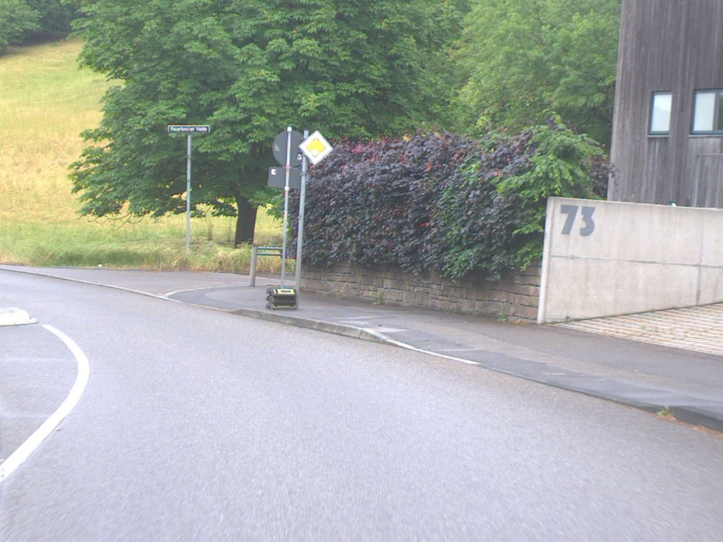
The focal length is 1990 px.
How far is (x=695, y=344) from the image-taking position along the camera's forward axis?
2585 cm

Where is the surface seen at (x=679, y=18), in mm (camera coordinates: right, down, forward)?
(6067, -4801, 38048)

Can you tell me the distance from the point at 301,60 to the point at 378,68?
4641 millimetres

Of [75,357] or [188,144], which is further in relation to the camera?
[188,144]

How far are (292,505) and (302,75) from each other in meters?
44.6

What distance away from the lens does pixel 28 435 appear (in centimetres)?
1552

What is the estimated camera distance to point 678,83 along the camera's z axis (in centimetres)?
3793

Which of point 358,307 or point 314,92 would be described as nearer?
point 358,307

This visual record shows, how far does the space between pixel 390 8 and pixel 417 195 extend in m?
28.2

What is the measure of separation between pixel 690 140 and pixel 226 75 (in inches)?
812

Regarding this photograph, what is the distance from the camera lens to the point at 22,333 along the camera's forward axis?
28631 mm

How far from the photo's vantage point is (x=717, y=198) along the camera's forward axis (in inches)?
1429

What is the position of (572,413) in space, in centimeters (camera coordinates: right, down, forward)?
(185, 125, 1749)

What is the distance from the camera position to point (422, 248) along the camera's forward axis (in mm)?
33192

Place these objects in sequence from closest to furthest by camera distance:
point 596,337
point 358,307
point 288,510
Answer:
point 288,510 < point 596,337 < point 358,307

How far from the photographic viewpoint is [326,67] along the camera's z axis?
180 ft

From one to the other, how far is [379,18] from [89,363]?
1453 inches

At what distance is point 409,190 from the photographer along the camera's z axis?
3354 cm

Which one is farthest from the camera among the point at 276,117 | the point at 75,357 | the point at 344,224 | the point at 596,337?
the point at 276,117

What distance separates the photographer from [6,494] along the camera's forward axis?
1201 centimetres

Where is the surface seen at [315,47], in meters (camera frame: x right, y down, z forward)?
(-1.25, -6.05, 54.39)

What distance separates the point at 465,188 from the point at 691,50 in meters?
8.17

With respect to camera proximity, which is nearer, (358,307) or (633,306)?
(633,306)
